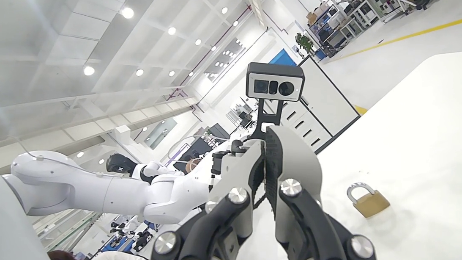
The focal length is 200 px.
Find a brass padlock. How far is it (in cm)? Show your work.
Pixel: (368, 200)
Edges: (356, 209), (375, 189)
Span in pixels = sqrt((375 - 356)^2 + (209 - 189)^2) = 28 px
Real span ≈ 4.4 cm
Depth = focal length * real span / span in pixels = 200 * 4.4 / 28 = 31.4 cm
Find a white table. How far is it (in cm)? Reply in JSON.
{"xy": [446, 130], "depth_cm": 31.3}
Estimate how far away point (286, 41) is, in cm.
614.0
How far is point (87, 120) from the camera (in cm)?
438.1
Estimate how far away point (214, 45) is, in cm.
626.0
